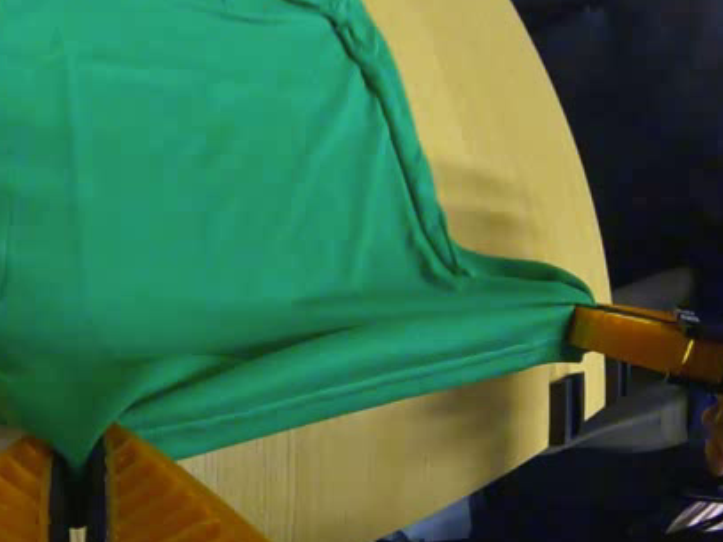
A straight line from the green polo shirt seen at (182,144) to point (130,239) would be 67 millimetres long.
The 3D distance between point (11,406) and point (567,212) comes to 589 millimetres.
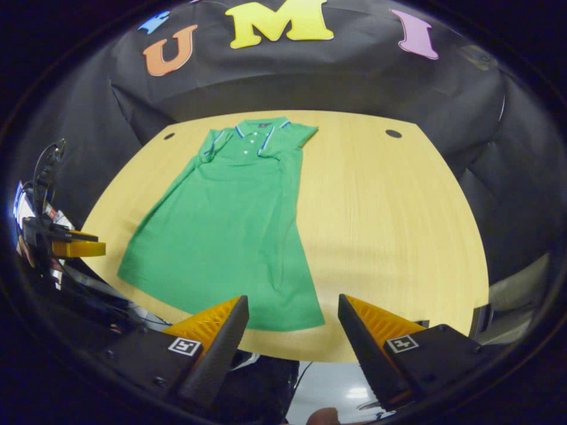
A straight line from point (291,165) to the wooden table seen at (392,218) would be 236 millimetres long.
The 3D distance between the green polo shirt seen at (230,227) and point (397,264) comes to 278 millimetres.
